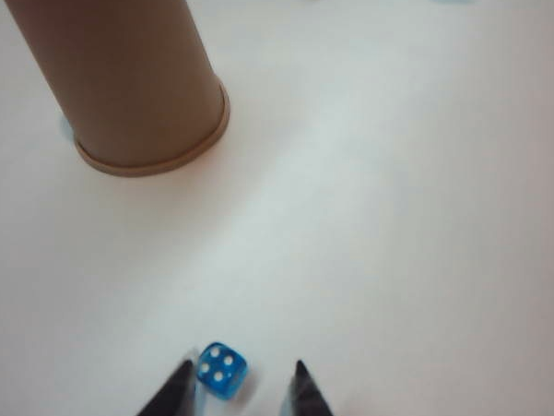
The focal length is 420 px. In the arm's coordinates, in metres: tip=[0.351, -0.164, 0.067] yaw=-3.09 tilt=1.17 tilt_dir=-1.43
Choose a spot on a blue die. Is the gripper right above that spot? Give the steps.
Blue die: pixel (221, 365)
Going straight down, the gripper lands at: (272, 412)
Offset right in the picture ≈ -0.013 m
Offset up in the picture ≈ 0.010 m
Picture right, in the arm's axes = (cos(yaw), sin(yaw)) = (cos(-3.09), sin(-3.09)) = (-0.999, -0.052)
Picture up, in the arm's axes = (-sin(yaw), cos(yaw)) = (0.052, -0.999)
Move = offset right × picture right + offset up × picture up = -0.013 × (-0.999, -0.052) + 0.010 × (0.052, -0.999) = (0.014, -0.009) m
Target = tip + move = (0.351, -0.164) + (0.014, -0.009) = (0.365, -0.173) m
Distance to move = √(0.014² + (-0.009)²) = 0.017 m
Lined up (within 0.02 m)? 0.017 < 0.02, so yes
